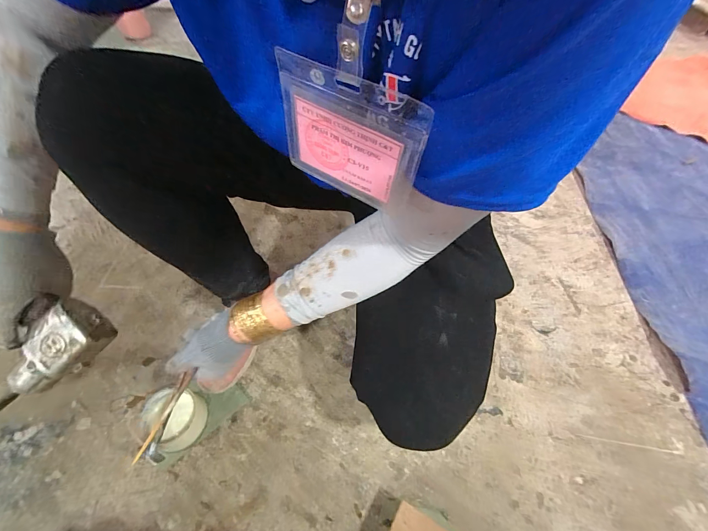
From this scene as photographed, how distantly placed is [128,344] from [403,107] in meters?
0.657

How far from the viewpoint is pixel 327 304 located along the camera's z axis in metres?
0.321

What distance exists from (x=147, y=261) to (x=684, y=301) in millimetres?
1187

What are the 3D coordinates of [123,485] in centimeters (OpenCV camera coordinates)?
(-33.7, 32.2, 44.8)

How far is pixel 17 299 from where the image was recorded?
33.5cm

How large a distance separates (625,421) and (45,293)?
86.4cm

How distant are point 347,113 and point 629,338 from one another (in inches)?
29.03

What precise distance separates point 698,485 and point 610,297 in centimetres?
33.5

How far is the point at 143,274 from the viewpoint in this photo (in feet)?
2.200

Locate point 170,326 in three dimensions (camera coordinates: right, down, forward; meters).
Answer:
(-0.361, 0.120, 0.603)

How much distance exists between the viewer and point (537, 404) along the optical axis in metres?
0.532

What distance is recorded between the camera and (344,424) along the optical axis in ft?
1.650

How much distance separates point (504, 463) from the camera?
0.479 metres

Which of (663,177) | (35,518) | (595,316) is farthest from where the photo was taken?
(663,177)

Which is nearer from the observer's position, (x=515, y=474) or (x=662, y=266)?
(x=515, y=474)

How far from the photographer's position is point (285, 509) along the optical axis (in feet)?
1.429

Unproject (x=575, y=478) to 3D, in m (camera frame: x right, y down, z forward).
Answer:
(0.340, 0.327, 0.471)

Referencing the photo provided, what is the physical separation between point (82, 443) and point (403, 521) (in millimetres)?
495

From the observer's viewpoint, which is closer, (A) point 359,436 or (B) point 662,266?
(A) point 359,436

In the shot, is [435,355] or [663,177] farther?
[663,177]

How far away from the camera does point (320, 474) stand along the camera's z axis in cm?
46.3

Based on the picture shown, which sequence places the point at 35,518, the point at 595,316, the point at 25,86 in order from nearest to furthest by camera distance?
the point at 25,86 → the point at 35,518 → the point at 595,316

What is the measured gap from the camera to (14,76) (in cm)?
29.1
